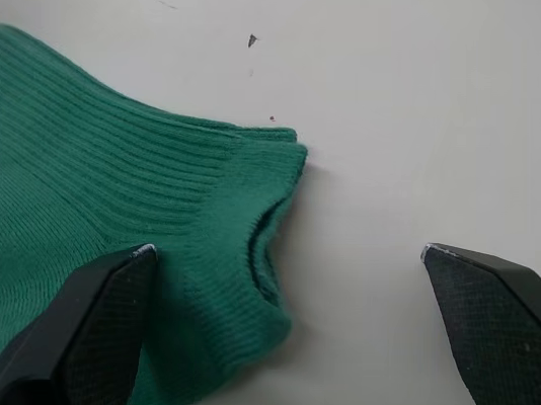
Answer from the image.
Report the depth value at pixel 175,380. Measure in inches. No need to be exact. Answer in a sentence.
From the lens, pixel 175,380 is about 3 inches away.

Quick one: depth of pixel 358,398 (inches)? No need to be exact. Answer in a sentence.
Pixel 358,398 is at a depth of 4 inches.

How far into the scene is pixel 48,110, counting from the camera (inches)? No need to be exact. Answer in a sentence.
The distance between the camera and pixel 48,110 comes out to 5 inches.

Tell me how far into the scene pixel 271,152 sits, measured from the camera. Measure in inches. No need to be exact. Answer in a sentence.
Pixel 271,152 lies at roughly 4 inches from the camera.

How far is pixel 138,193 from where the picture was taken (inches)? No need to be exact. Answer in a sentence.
Pixel 138,193 sits 4 inches from the camera.

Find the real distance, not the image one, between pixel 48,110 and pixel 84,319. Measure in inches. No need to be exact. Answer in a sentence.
The vector from pixel 48,110 to pixel 84,319 has a length of 4 inches.

